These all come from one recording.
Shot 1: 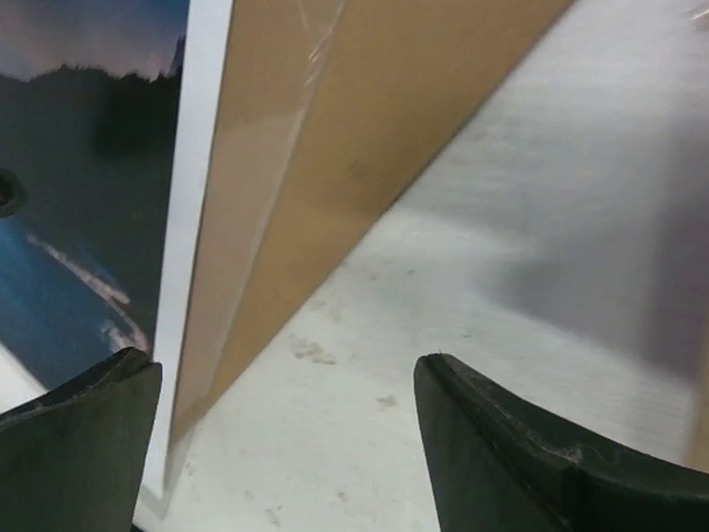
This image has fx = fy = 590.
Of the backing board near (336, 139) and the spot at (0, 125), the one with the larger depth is the spot at (0, 125).
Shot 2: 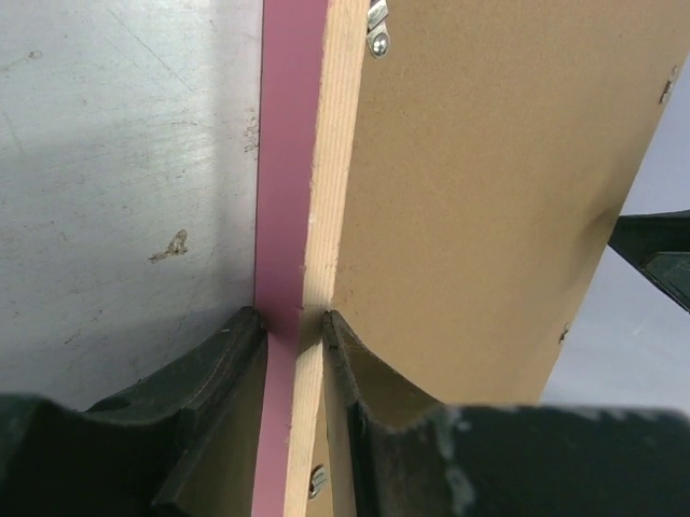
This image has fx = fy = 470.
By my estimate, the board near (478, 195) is 21.4 centimetres from the camera.
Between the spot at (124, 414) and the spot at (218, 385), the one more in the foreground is the spot at (124, 414).
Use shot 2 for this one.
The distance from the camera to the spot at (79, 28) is 8.0 centimetres.
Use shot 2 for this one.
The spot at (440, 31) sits 15.2 centimetres from the camera.
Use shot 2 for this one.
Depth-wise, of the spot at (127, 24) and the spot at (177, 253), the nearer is the spot at (127, 24).
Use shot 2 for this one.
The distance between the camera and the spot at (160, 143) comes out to 10.1 centimetres.
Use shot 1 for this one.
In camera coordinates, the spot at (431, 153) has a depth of 15.7 centimetres.
